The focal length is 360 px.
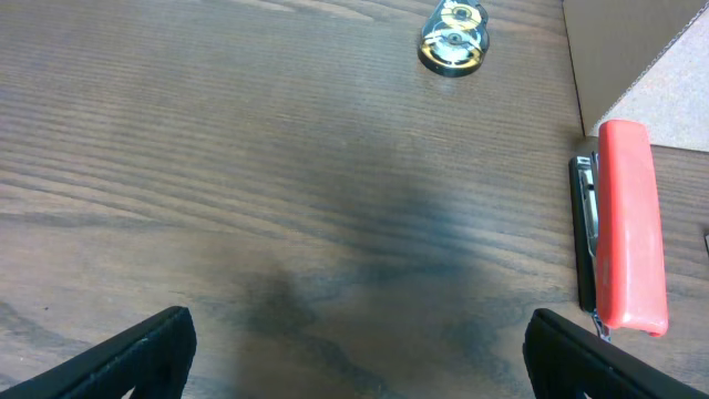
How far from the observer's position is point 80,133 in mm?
217

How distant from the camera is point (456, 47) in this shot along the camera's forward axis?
238mm

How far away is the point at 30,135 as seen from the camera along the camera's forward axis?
0.706ft

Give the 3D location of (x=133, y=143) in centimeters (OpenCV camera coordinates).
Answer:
(-13.4, -3.4, 21.4)

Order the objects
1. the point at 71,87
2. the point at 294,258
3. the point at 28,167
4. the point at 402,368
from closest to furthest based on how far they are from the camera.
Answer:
the point at 402,368 → the point at 294,258 → the point at 28,167 → the point at 71,87

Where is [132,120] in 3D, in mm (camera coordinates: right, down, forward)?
(-140, -49, 222)

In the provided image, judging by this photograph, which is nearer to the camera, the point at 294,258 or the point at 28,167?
the point at 294,258

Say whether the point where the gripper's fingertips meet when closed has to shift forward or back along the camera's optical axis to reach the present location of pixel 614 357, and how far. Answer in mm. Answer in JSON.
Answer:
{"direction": "back", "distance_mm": 28}

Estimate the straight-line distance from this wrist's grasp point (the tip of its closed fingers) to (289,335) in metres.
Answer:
0.083

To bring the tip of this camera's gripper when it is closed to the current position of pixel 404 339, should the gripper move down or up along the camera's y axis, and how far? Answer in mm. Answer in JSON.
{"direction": "down", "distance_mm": 31}

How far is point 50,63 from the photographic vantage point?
243 mm

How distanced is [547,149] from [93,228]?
26.1 centimetres

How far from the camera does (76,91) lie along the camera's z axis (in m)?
0.232

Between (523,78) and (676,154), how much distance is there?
0.334 feet

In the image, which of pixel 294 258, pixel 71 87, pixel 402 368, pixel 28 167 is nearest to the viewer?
pixel 402 368

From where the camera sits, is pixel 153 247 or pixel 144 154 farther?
pixel 144 154

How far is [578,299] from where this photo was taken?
17.6 centimetres

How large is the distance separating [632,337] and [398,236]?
4.72 inches

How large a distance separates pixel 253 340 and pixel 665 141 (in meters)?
0.252

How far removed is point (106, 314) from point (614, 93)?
11.23 inches

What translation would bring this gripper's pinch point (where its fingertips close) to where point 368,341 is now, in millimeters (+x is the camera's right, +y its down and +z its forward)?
(6, 32, 71)

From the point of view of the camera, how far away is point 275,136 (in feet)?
0.715

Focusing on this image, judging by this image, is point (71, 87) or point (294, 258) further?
point (71, 87)

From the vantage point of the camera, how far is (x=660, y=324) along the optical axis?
0.145 m

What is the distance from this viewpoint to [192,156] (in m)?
0.210

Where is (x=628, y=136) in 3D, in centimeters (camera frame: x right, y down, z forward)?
(13.2, -3.1, 17.3)

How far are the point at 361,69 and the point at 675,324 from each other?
0.734 ft
